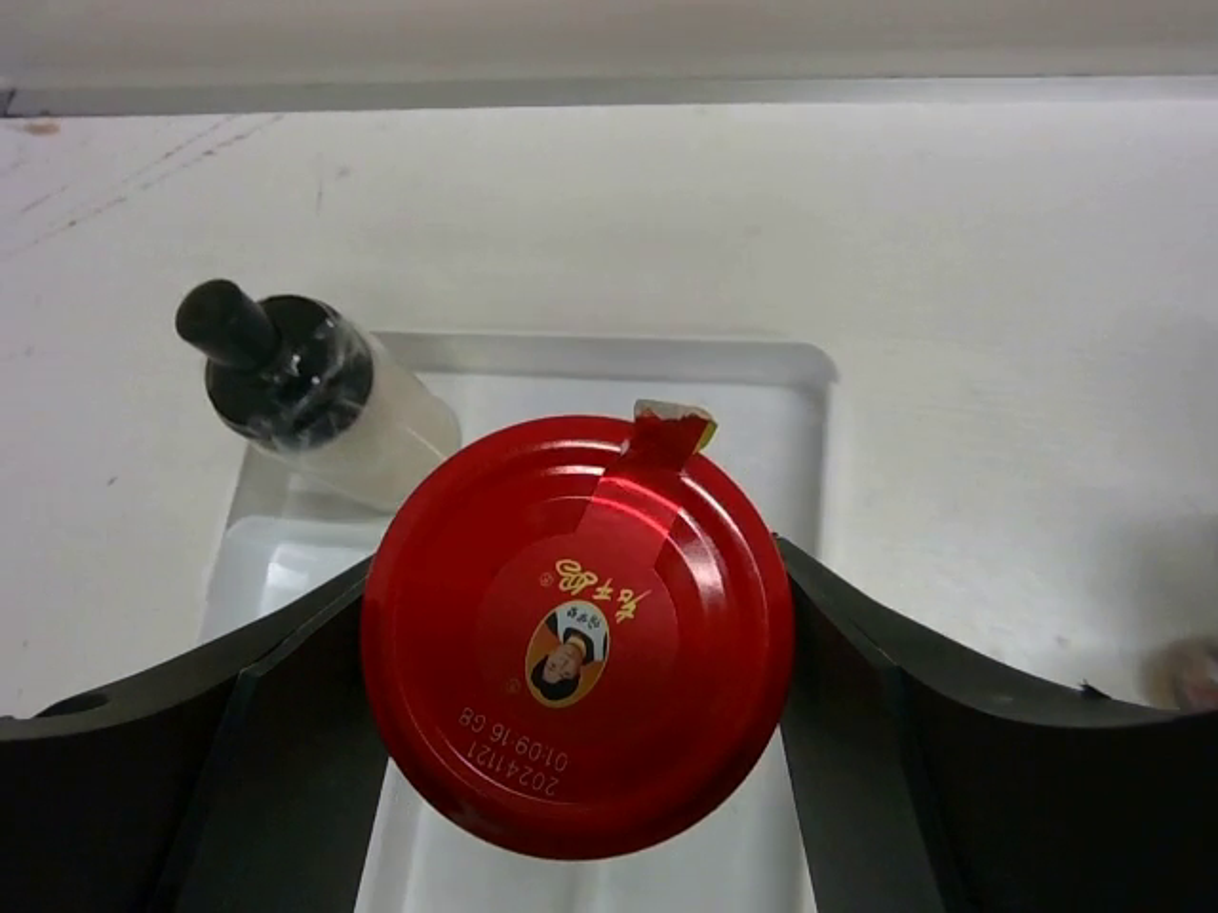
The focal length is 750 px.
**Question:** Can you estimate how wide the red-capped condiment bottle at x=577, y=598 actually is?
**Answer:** Something like 64 mm.

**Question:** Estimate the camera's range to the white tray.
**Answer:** Its depth is about 369 mm.

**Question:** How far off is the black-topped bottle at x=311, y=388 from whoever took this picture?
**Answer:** Maybe 267 mm.

